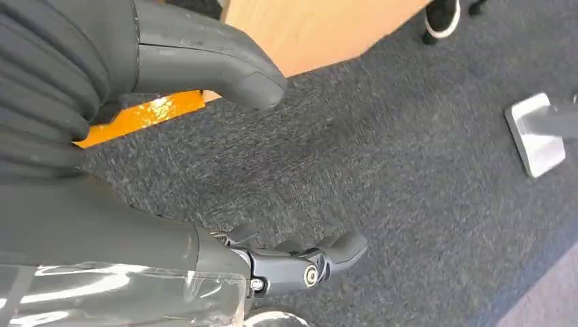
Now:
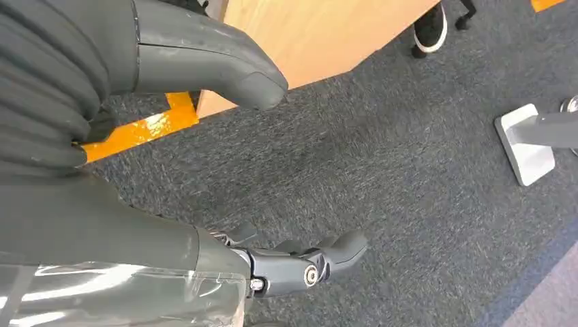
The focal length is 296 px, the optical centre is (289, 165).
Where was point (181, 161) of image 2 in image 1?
[187, 145]
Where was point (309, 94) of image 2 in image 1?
[316, 79]
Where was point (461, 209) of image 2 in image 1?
[467, 199]
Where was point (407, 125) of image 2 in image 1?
[415, 113]
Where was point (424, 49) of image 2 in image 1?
[435, 34]
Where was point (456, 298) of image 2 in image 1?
[459, 287]
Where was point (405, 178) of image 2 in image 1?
[412, 167]
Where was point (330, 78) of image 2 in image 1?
[337, 63]
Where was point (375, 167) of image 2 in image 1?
[382, 155]
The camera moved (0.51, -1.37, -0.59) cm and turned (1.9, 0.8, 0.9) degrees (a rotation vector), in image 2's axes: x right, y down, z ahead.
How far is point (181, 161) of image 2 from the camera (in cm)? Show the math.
Same point in image 1: (187, 145)
Lens distortion: small
Corrected for the turn = (187, 145) rotated by (-1.9, -0.8, -0.9) degrees = (182, 156)
Shift in y = 156 − 161 = -5 px, too small to triangulate
Depth ≈ 82.2 cm
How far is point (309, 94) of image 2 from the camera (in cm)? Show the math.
Same point in image 1: (316, 79)
Lens distortion: small
Corrected for the turn = (316, 79) rotated by (-1.9, -0.8, -0.9) degrees = (310, 89)
Shift in y = 89 − 94 = -5 px, too small to triangulate
Depth ≈ 98.7 cm
